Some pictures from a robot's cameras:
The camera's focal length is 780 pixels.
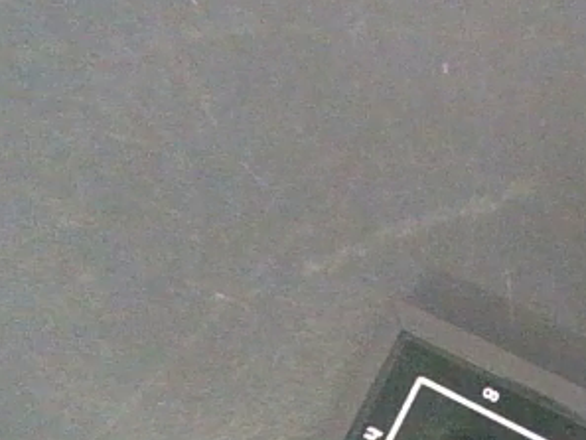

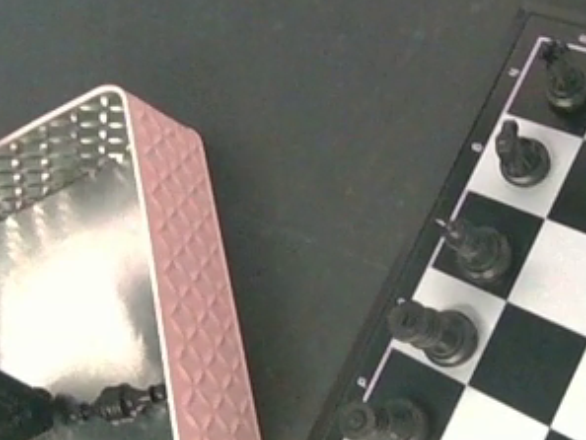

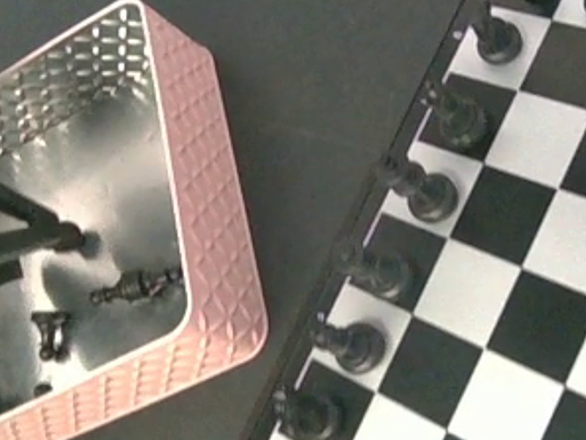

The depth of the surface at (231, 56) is forty centimetres.
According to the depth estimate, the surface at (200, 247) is thirty-two centimetres from the camera.
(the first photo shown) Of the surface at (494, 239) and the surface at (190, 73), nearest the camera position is the surface at (494, 239).
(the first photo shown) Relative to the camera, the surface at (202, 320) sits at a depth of twenty-one centimetres.
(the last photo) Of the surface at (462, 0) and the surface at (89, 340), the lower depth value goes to the surface at (462, 0).
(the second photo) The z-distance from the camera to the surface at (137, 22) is forty-two centimetres.
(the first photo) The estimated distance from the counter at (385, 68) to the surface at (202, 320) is nine centimetres.
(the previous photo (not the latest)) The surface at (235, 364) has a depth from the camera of thirty-one centimetres.
